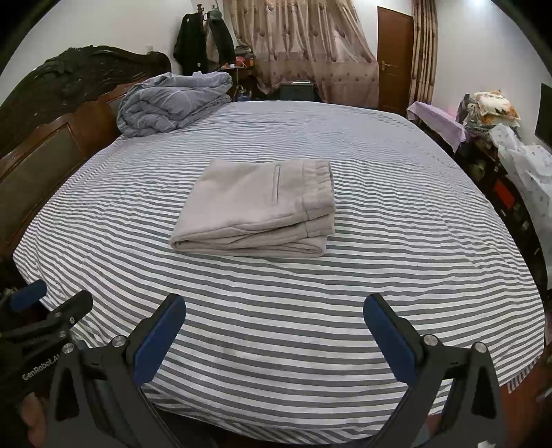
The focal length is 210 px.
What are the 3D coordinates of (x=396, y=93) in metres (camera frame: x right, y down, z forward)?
(1.992, -2.292, 2.497)

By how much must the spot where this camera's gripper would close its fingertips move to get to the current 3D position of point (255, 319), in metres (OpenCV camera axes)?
(-0.029, 0.084, 0.146)

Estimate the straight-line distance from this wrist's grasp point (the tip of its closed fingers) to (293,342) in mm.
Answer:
165

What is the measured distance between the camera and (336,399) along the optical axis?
194 mm

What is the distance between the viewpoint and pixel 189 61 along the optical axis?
154.9cm

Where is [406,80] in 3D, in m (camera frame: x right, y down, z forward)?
(2.126, -2.485, 2.266)

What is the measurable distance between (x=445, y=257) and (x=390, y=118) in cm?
118.5

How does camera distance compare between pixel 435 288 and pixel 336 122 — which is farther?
pixel 336 122

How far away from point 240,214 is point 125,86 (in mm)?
1535

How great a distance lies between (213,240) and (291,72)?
3.340 meters

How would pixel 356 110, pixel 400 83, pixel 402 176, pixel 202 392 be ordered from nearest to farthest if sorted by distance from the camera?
1. pixel 202 392
2. pixel 402 176
3. pixel 356 110
4. pixel 400 83

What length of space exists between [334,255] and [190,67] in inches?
95.65

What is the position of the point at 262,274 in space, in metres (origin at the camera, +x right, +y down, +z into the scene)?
(-0.020, 0.066, 0.326)

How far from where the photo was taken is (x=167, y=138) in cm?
81.8

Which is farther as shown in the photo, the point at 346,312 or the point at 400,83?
the point at 400,83

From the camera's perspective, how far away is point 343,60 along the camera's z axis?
7.438 ft

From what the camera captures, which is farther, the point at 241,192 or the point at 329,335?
the point at 241,192

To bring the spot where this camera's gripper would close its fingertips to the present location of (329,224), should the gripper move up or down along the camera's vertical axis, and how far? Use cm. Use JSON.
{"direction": "up", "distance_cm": 4.9}

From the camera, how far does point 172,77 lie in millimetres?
774

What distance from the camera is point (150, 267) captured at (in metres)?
0.334

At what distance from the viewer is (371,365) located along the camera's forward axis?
8.60 inches

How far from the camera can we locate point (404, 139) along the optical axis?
799mm

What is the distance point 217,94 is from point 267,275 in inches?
52.67

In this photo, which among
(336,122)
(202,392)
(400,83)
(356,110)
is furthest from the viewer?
(400,83)

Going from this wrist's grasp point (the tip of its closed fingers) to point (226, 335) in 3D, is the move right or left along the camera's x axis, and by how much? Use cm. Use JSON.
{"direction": "left", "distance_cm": 6.8}

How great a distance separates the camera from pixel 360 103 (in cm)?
277.3

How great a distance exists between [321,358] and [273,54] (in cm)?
353.7
